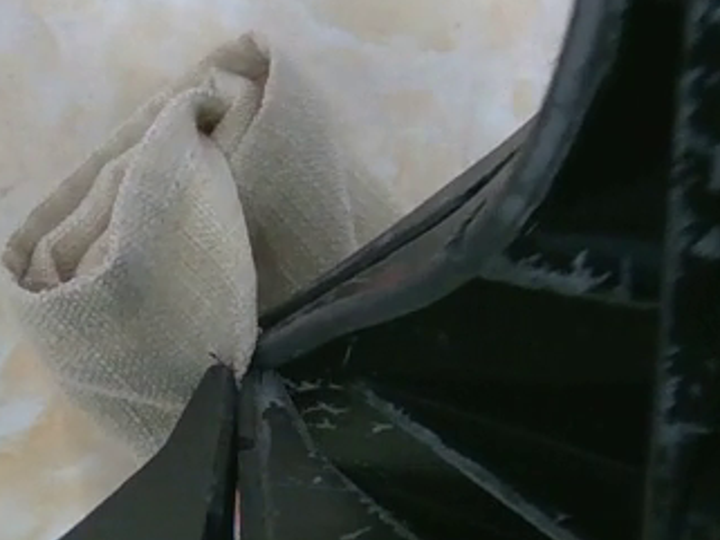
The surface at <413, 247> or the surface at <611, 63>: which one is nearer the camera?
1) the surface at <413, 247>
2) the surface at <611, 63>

2

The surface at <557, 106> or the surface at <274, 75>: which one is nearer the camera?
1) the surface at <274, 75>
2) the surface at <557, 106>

2

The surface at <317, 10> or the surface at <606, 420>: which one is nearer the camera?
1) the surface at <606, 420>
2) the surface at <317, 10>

1

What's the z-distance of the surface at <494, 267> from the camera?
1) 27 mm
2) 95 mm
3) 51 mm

2

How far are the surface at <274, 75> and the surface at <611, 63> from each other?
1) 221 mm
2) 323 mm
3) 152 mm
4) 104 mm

4

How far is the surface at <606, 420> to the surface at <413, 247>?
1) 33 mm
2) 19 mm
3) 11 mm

1

